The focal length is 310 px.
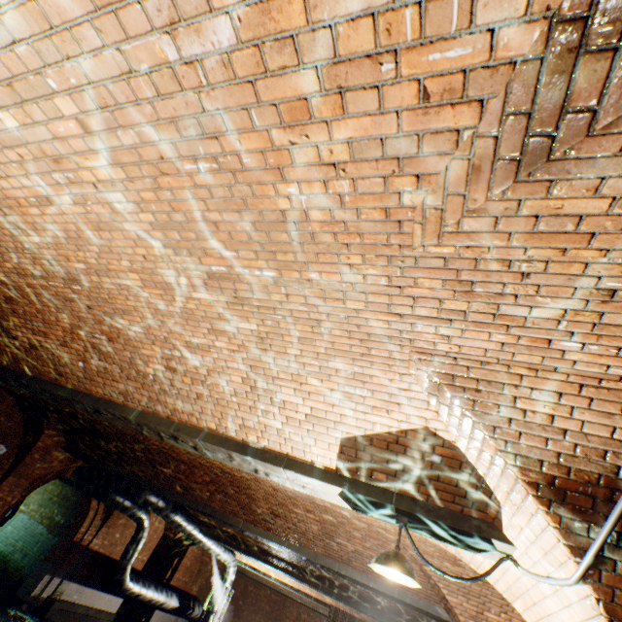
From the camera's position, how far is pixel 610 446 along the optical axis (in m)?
1.98

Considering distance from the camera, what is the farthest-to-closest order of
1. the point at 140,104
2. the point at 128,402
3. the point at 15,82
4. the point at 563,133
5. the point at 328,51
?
the point at 128,402, the point at 15,82, the point at 140,104, the point at 328,51, the point at 563,133

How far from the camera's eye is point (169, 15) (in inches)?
50.2

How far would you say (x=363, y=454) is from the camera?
124 inches

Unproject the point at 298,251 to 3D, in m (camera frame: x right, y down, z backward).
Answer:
(-0.08, -0.40, -2.06)

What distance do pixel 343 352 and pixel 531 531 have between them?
1998 mm

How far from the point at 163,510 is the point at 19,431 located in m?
5.41

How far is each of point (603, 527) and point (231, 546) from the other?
43.5 ft

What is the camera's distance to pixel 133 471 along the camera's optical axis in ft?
30.3

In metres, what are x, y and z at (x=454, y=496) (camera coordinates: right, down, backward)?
(1.34, 1.73, -2.91)

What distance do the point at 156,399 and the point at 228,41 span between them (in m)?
4.22

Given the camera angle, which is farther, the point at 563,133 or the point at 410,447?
the point at 410,447

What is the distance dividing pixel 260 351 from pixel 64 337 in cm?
344

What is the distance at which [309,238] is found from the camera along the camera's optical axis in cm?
196

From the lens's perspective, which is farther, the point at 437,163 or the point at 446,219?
the point at 446,219

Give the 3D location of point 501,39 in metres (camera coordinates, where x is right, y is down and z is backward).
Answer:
(0.63, -0.90, -1.03)

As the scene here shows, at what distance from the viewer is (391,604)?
914cm

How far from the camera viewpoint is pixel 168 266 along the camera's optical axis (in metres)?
2.68

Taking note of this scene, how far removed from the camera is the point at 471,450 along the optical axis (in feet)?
8.25

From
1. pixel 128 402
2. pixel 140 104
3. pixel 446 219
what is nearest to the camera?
pixel 446 219

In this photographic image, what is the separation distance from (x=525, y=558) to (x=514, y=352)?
206 centimetres

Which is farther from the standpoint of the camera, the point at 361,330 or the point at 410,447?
the point at 410,447

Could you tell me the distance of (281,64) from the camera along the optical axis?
4.24 ft
